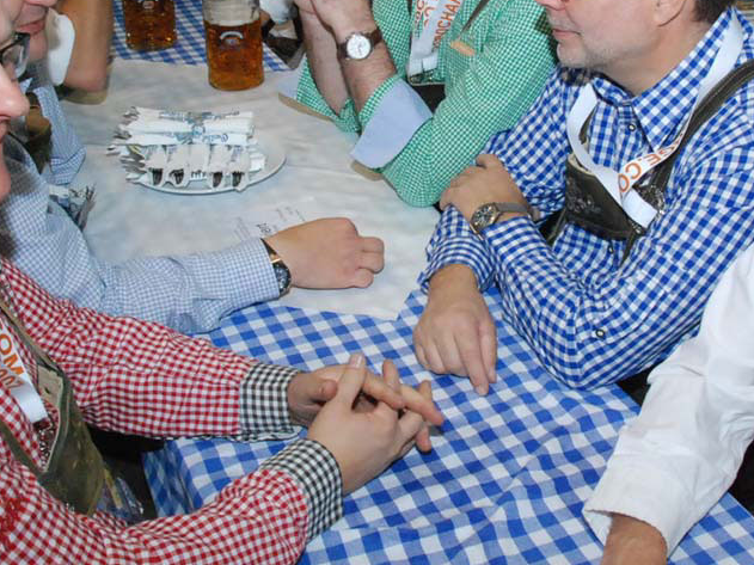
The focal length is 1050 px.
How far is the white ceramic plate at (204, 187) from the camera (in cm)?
219.7
